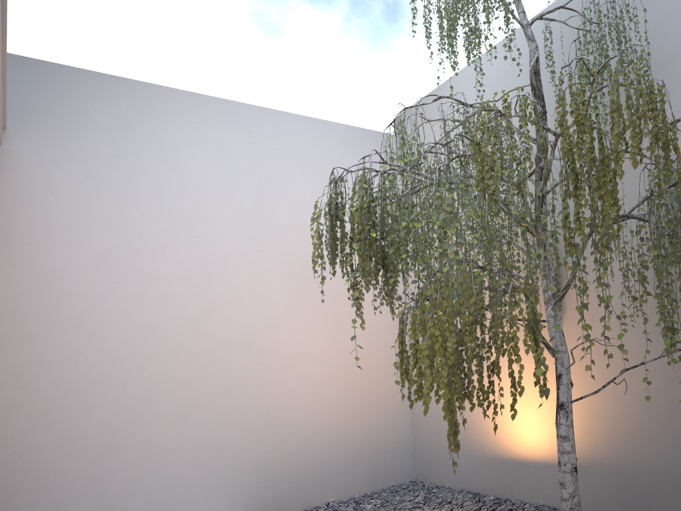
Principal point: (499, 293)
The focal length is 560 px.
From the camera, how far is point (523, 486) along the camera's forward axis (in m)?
3.97

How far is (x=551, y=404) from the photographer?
148 inches

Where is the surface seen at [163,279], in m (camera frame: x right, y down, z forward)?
(-2.34, -0.09, 3.92)

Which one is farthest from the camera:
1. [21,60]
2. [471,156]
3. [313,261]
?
[21,60]

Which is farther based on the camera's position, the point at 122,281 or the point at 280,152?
the point at 280,152

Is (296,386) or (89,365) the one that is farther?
(296,386)

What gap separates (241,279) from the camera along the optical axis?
14.0 feet

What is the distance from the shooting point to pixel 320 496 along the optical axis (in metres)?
4.44

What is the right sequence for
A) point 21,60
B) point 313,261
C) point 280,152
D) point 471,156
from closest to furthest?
point 471,156 < point 313,261 < point 21,60 < point 280,152

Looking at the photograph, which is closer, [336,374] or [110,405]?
[110,405]

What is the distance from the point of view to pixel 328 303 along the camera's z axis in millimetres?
4694

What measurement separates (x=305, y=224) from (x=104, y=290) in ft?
4.88

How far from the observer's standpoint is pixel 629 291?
2808mm

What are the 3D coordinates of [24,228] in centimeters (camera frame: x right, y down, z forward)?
(-294, -40, 346)

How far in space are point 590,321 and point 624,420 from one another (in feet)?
2.11

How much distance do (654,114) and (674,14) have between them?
4.74 feet

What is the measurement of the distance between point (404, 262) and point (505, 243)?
88cm

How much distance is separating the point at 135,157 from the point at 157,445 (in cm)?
200

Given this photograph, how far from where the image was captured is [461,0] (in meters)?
2.73

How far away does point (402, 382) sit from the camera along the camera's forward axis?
8.15 ft

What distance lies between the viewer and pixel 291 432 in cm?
436

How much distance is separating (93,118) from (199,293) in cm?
135

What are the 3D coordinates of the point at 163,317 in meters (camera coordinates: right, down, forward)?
(-2.32, 0.17, 3.89)
